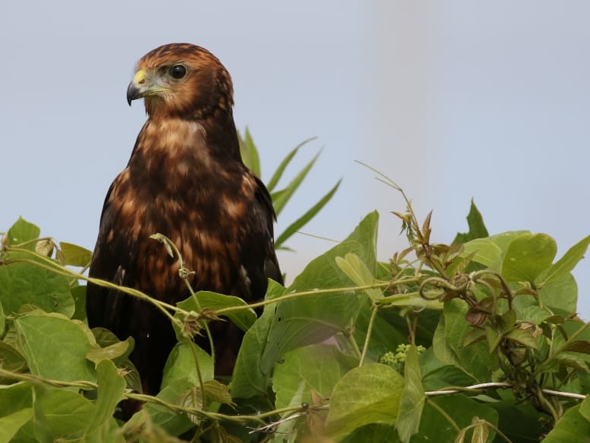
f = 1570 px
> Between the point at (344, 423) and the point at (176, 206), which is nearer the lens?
The point at (344, 423).
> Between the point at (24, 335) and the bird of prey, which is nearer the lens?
The point at (24, 335).
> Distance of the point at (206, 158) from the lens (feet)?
5.4 ft.
